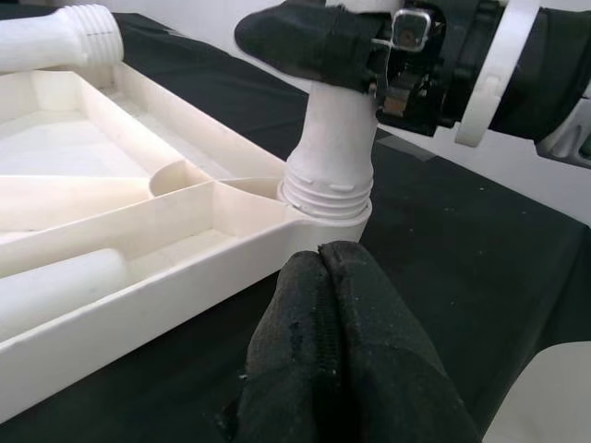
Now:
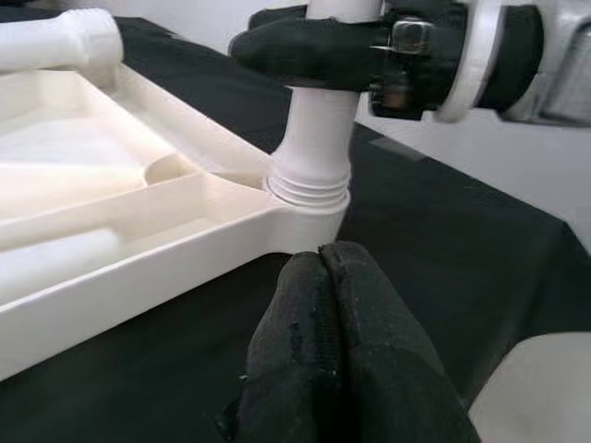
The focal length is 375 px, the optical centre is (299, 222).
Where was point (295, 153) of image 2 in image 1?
[312, 159]
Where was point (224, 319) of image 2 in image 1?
[240, 344]
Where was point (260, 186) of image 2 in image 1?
[276, 196]
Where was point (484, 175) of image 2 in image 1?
[502, 177]
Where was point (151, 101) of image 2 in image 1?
[154, 103]
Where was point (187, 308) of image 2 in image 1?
[199, 332]
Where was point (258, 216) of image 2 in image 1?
[275, 230]
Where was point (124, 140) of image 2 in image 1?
[125, 145]
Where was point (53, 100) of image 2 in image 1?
[49, 102]
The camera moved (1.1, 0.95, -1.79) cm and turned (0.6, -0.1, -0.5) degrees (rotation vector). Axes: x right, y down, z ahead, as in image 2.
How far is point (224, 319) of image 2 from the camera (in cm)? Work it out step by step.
Same point in image 1: (240, 344)
Lens distortion: small
Without the rotation = (240, 344) rotated by (-0.6, 0.1, 0.5) degrees = (239, 348)
Disparity in y = 348 - 319 = 29 px
Pixels from centre = 348 - 222 = 126 px
Depth = (focal length × move down - pixels from centre × move ahead) / disparity = (375 × 0.95 - 126 × (-1.79)) / 29 = (356.25 - (-225.54)) / 29 = 581.79 / 29 = 20.1 cm
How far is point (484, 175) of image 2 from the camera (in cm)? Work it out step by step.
Same point in image 1: (502, 177)
Lens distortion: small
Without the rotation = (502, 177) rotated by (-0.6, 0.1, 0.5) degrees = (503, 183)
Disparity in x = 503 - 484 = 19 px
Pixels from centre = 503 - 299 = 204 px
Depth = (focal length × move right - pixels from centre × move ahead) / disparity = (375 × 1.1 - 204 × (-1.79)) / 19 = (412.5 - (-365.16)) / 19 = 777.66 / 19 = 40.9 cm
